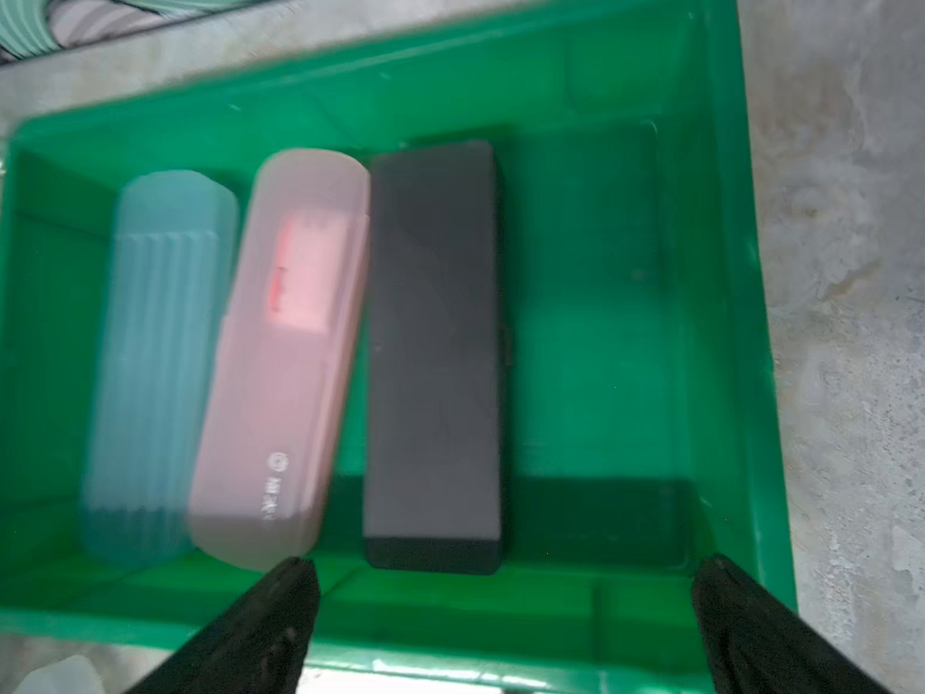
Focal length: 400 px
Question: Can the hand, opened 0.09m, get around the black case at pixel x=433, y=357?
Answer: Yes

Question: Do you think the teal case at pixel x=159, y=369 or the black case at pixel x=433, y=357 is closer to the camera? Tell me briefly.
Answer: The black case is nearer.

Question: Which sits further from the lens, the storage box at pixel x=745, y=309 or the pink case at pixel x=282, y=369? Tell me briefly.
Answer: The pink case, by depth.

